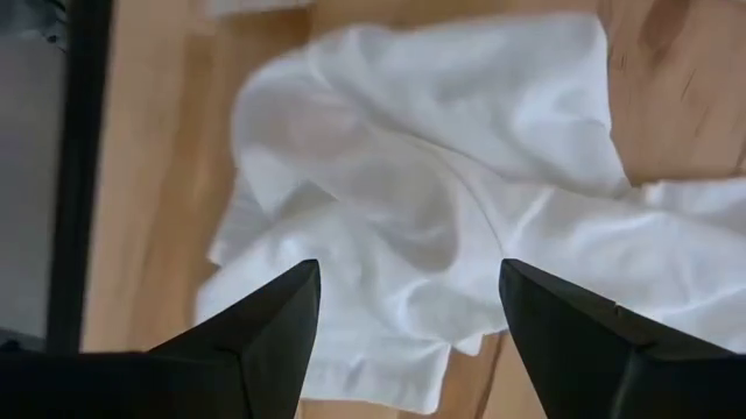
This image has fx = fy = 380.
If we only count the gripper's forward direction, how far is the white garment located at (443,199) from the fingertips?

83 millimeters.

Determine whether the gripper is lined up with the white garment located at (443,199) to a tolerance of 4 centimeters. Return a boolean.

True

